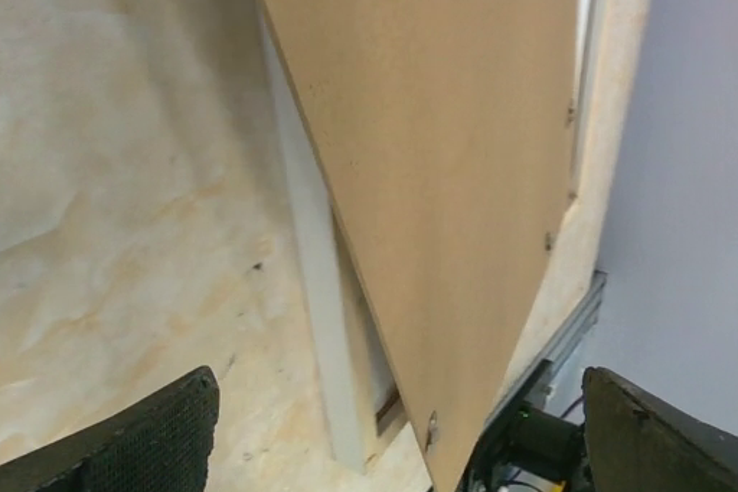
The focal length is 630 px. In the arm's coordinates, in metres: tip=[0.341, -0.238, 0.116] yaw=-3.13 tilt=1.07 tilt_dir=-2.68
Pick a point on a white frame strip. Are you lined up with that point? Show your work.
White frame strip: pixel (316, 318)
Where the gripper would land, going straight down: (134, 289)
Error right in the picture ≈ 0.077 m
Error up in the picture ≈ -0.044 m
Picture right, in the arm's axes = (cos(yaw), sin(yaw)) = (cos(-3.13), sin(-3.13)) = (-1.000, -0.012)
Picture up, in the arm's axes = (-sin(yaw), cos(yaw)) = (0.012, -1.000)
Move = error right × picture right + error up × picture up = 0.077 × (-1.000, -0.012) + (-0.044) × (0.012, -1.000) = (-0.078, 0.043) m
Goal = tip + move = (0.341, -0.238) + (-0.078, 0.043) = (0.263, -0.195) m
Distance to move = √((-0.078)² + 0.043²) = 0.089 m
Lined up (within 0.02 m)? 0.089 ≥ 0.02, so no
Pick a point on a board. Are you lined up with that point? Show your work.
Board: pixel (443, 173)
Where the gripper would land, going straight down: (134, 289)
Error right in the picture ≈ 0.134 m
Error up in the picture ≈ 0.010 m
Picture right, in the arm's axes = (cos(yaw), sin(yaw)) = (cos(-3.13), sin(-3.13)) = (-1.000, -0.012)
Picture up, in the arm's axes = (-sin(yaw), cos(yaw)) = (0.012, -1.000)
Move = error right × picture right + error up × picture up = 0.134 × (-1.000, -0.012) + 0.010 × (0.012, -1.000) = (-0.134, -0.012) m
Goal = tip + move = (0.341, -0.238) + (-0.134, -0.012) = (0.207, -0.250) m
Distance to move = √((-0.134)² + (-0.012)²) = 0.135 m
Lined up (within 0.02 m)? 0.135 ≥ 0.02, so no
